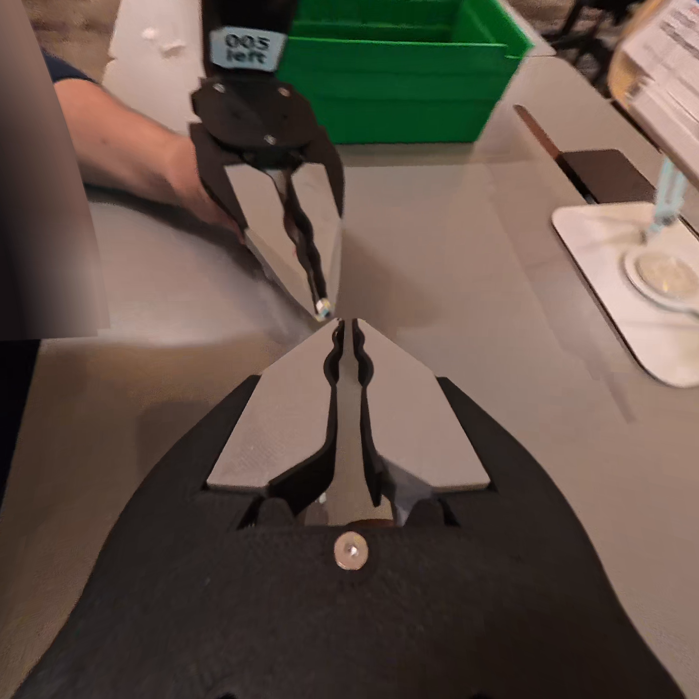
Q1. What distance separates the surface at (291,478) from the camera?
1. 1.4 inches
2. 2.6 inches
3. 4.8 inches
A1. 2

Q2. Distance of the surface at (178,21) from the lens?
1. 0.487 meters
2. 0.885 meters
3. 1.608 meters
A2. 1

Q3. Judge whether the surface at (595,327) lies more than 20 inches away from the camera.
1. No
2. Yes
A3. 1

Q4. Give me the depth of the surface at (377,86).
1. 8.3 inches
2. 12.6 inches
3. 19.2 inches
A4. 2

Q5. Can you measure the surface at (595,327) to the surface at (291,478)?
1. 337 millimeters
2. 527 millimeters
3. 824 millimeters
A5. 1

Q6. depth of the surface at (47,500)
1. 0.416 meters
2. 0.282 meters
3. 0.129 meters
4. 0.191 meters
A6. 4

